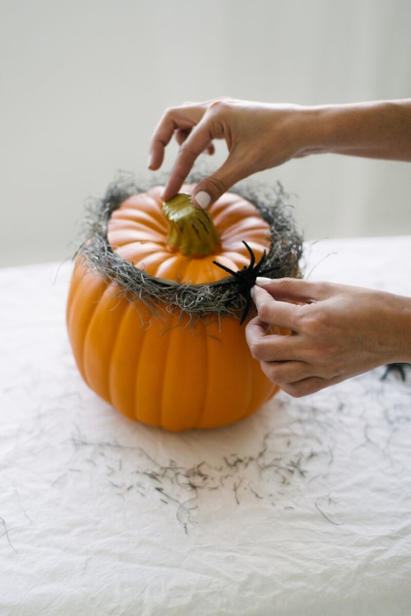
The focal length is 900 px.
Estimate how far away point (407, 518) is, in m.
0.796
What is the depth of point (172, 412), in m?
0.833
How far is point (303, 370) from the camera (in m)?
0.725
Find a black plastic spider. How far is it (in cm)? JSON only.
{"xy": [247, 277], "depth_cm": 78.6}
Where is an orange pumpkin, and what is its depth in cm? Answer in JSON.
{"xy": [167, 335], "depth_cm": 80.1}
